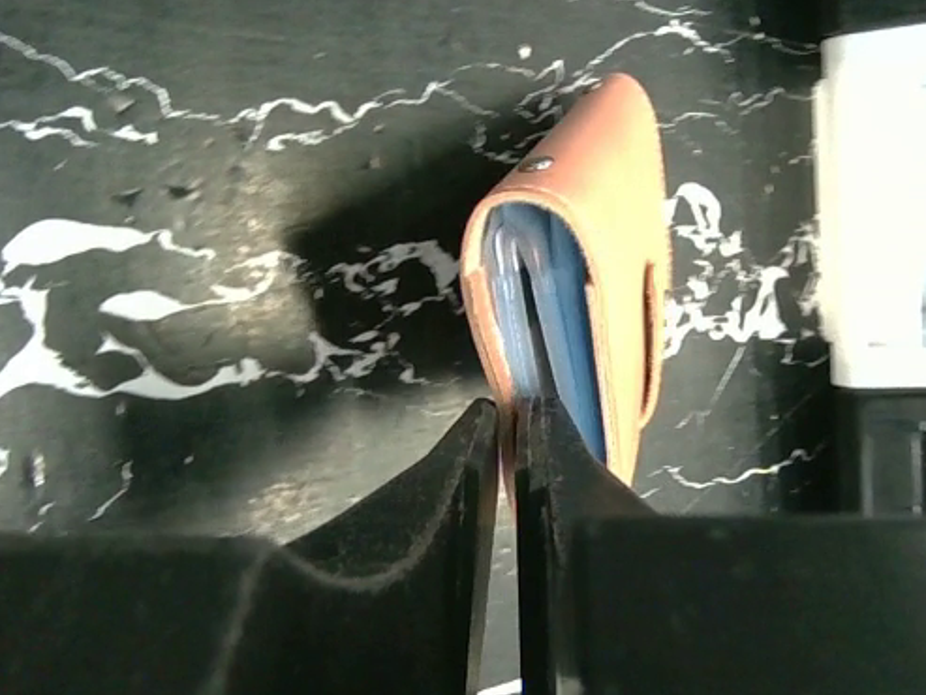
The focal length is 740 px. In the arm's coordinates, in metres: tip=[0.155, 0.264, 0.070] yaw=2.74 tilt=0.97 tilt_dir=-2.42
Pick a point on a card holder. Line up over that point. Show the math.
Card holder: pixel (568, 243)
Going straight down, the gripper lands at: (509, 409)
Gap right in the picture ~ 0.011 m
Gap up in the picture ~ 0.033 m
Picture right, in the arm's axes = (cos(yaw), sin(yaw)) = (cos(2.74), sin(2.74)) = (-0.920, 0.391)
Picture up, in the arm's axes = (-sin(yaw), cos(yaw)) = (-0.391, -0.920)
Move = gap right * picture right + gap up * picture up = 0.011 * (-0.920, 0.391) + 0.033 * (-0.391, -0.920) = (-0.023, -0.026) m
New position = tip + move = (0.155, 0.264) + (-0.023, -0.026) = (0.132, 0.238) m
Length of the move = sqrt((-0.023)**2 + (-0.026)**2) = 0.035 m
Lined up already (within 0.02 m)? 0.035 >= 0.02, so no
